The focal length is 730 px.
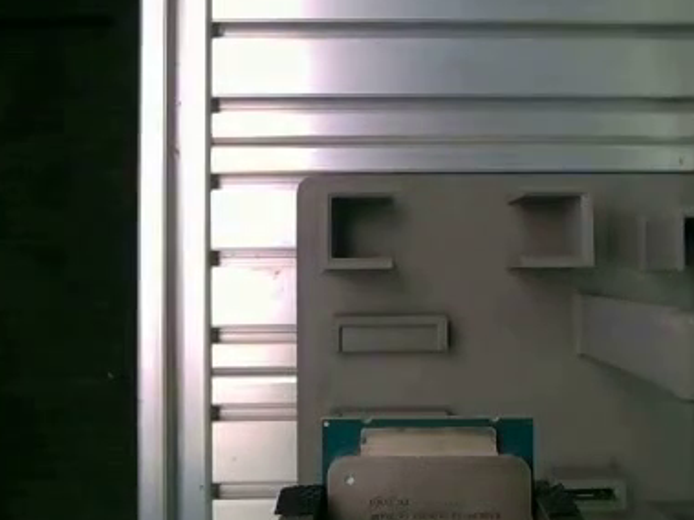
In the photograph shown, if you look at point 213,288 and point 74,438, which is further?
point 74,438

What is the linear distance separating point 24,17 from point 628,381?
47.29 inches

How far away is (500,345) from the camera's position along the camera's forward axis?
372mm

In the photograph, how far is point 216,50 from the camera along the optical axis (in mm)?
381

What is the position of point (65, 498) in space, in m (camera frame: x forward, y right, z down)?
(1.230, -0.463, 0.392)

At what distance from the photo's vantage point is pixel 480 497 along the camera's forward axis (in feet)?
0.491

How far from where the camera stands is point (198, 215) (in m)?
0.381

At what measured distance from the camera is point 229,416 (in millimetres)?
384

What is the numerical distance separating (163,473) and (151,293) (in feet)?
0.301

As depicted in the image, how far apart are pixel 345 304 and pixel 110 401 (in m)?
0.960

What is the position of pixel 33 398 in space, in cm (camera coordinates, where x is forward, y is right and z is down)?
(123.0, -51.5, 22.7)

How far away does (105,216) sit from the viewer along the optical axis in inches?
48.34

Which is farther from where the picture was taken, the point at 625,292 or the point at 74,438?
the point at 74,438

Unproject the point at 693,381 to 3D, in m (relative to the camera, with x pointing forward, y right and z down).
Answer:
(0.231, 0.112, 0.039)

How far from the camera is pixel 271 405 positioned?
0.381m

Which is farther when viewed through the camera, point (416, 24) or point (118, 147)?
point (118, 147)

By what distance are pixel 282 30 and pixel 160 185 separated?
10.4cm

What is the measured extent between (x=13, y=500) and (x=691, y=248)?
1203 mm

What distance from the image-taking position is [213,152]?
0.382 m

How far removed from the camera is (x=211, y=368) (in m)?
0.383

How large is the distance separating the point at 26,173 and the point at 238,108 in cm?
97.7
